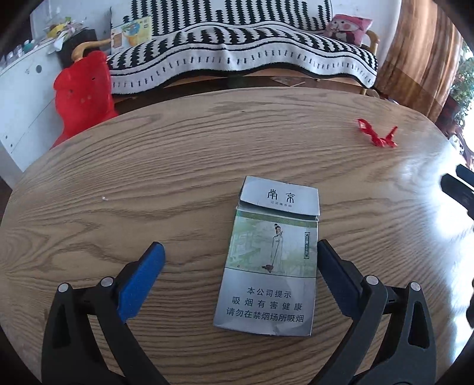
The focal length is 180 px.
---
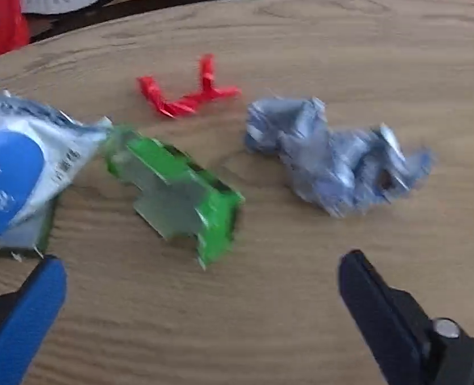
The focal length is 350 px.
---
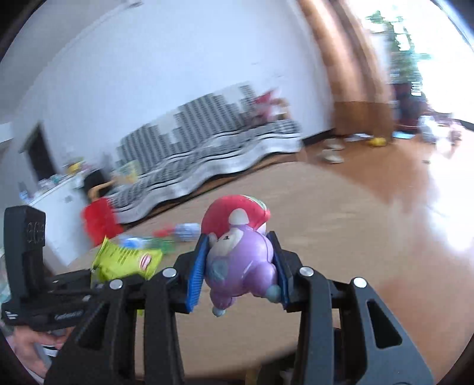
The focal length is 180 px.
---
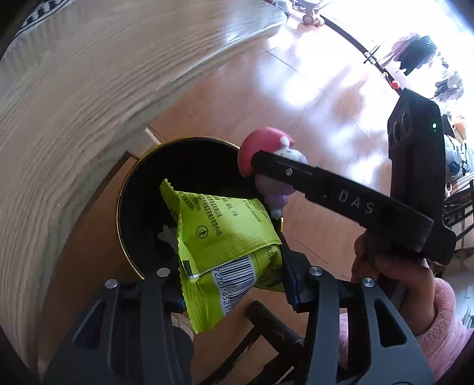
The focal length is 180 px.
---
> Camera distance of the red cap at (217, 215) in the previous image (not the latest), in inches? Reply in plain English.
I'd say 4.6 inches.
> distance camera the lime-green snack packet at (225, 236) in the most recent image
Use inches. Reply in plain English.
I'd estimate 3.1 inches.
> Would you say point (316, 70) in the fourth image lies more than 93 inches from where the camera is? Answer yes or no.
No.
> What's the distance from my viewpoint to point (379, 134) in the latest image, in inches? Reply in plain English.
About 40.5 inches from the camera.
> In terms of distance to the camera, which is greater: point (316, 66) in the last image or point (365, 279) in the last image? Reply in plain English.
Point (316, 66) in the last image.
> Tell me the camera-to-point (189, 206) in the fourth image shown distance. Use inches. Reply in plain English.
Roughly 3.4 inches.
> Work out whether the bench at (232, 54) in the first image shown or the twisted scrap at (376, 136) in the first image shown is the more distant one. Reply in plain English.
It's the bench.
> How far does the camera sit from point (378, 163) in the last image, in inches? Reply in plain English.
About 35.8 inches from the camera.
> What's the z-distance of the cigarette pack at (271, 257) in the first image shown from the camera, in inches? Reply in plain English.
4.0 inches, roughly.
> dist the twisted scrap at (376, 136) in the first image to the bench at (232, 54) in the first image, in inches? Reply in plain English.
About 26.4 inches, straight-line.
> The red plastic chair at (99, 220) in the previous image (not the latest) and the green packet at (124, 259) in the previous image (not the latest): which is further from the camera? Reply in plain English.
Farther: the red plastic chair
